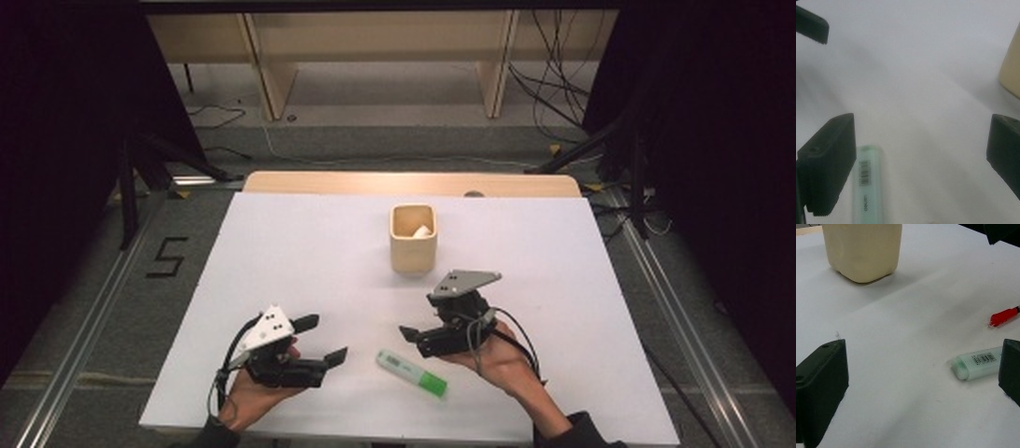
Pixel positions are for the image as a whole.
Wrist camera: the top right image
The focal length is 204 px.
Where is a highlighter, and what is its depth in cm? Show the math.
Position in the image: (866, 186)
Opposite edges: (854, 184), (881, 184)
Size in the image = 881 - 854 = 27 px
True size ≈ 2.3 cm
Depth = focal length · true size / size in the image = 204 · 2.3 / 27 = 17.4 cm
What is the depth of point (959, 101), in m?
0.234
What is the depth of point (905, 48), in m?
0.292
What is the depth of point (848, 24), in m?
0.333
